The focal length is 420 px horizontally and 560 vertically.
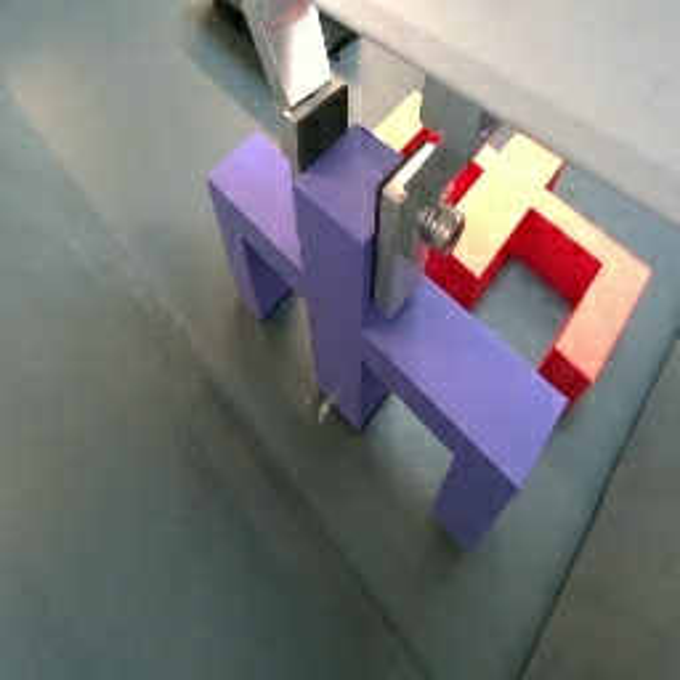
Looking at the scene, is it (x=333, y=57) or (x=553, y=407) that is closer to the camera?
(x=553, y=407)

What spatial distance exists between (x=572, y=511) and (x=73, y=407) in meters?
0.218

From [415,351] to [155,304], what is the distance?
0.499ft

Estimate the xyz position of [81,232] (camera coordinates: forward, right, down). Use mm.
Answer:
(230, -141, -45)

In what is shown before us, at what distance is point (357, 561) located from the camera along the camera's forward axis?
0.186m

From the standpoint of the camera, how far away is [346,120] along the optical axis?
0.142 metres

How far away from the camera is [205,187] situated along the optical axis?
274 millimetres

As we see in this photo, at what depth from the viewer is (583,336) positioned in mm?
197

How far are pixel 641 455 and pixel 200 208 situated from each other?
0.263 meters

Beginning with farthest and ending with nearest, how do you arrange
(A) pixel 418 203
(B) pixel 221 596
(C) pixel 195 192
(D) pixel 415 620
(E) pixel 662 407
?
1. (C) pixel 195 192
2. (E) pixel 662 407
3. (D) pixel 415 620
4. (B) pixel 221 596
5. (A) pixel 418 203

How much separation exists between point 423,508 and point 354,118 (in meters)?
0.211

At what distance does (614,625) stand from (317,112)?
177 mm

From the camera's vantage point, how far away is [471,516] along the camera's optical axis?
16.4cm

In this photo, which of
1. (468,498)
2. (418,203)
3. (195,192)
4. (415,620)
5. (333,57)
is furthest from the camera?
(333,57)

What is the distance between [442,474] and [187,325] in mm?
149

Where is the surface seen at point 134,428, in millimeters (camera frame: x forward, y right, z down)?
(160, -77, 26)

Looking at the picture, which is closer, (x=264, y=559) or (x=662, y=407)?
(x=264, y=559)

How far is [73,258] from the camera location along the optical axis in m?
0.210

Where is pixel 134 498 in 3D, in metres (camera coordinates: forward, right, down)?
(0.141, -0.068, 0.041)

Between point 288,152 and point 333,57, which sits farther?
point 333,57

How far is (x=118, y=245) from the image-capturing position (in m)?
0.252

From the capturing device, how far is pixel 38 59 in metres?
0.326

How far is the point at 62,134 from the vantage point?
0.293 metres
